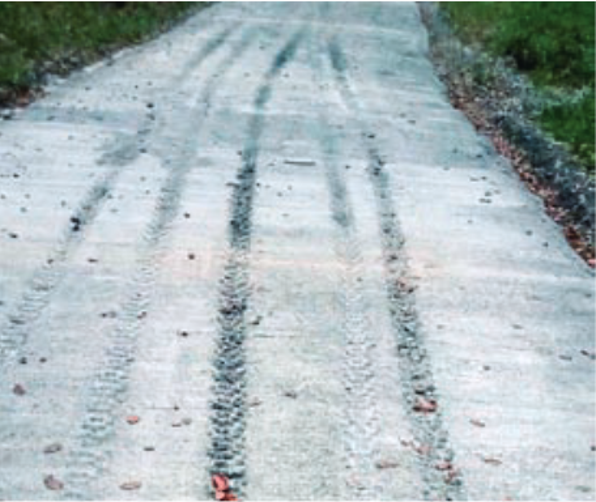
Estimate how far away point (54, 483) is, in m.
5.387
